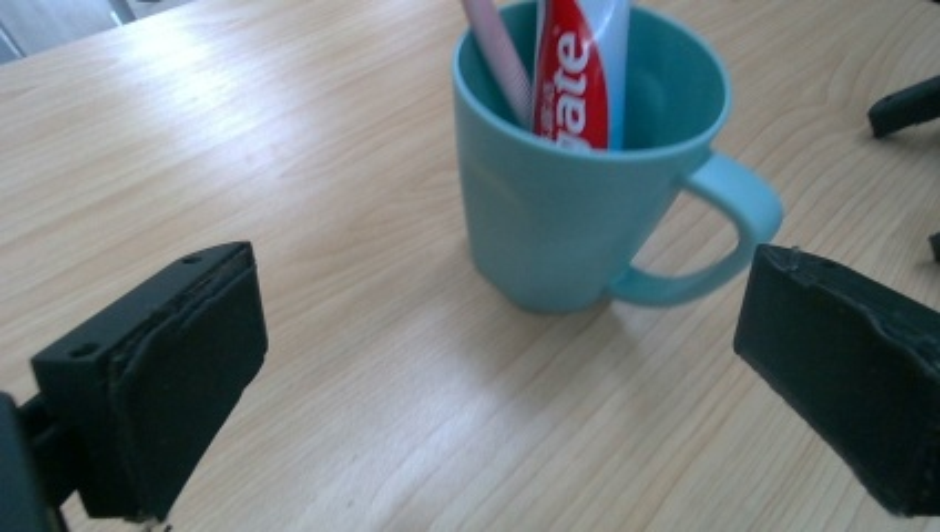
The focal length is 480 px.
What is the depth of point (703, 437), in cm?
18.6
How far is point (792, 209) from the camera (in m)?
0.25
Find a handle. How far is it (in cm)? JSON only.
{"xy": [723, 182], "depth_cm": 13.5}
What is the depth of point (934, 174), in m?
0.27
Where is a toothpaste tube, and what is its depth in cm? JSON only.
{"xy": [579, 87], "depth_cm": 15.3}
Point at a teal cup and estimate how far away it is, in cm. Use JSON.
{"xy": [566, 207], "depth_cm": 14.7}
